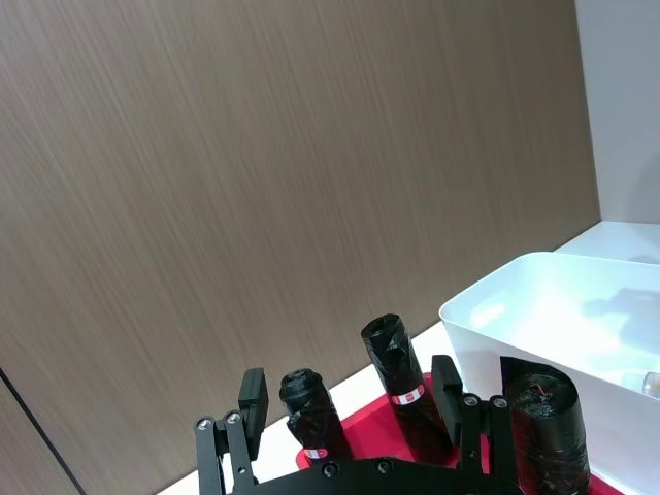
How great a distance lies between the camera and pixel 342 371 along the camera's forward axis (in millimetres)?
620

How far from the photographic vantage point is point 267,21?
0.508 metres

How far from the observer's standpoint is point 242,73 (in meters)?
0.504

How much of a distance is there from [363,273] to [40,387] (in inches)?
16.66

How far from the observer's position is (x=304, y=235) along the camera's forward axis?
566mm

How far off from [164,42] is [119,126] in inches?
4.31

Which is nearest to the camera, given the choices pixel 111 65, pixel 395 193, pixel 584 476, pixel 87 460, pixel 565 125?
pixel 584 476

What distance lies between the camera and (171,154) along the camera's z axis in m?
0.480

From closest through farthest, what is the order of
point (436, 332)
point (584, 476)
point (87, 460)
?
point (584, 476)
point (87, 460)
point (436, 332)

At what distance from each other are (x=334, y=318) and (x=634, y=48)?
2.277ft

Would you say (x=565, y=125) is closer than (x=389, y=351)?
No

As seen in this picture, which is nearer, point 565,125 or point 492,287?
point 492,287

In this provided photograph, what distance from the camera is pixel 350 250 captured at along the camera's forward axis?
600 millimetres

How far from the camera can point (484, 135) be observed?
68.7cm

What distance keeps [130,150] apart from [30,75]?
114 mm

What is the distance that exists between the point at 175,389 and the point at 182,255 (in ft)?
0.563

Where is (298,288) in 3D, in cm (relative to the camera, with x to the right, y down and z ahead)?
(-4.7, 6.4, 57.1)

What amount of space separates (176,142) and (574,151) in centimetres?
73.6

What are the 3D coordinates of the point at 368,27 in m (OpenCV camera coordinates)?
(0.052, -0.303, 0.569)

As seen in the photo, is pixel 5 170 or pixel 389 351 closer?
pixel 389 351

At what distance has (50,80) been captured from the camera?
16.58 inches

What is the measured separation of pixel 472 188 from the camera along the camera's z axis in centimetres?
69.0

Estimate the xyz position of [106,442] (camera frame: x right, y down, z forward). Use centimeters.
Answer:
(-27.1, 24.1, 48.3)
